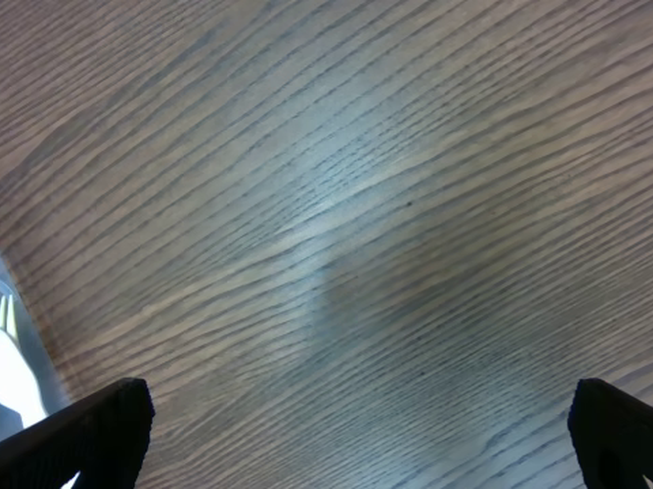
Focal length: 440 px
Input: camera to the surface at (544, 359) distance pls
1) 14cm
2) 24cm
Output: 2
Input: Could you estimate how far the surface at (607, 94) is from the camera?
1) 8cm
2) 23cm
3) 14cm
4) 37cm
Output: 2
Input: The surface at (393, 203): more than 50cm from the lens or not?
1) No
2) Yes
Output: 1
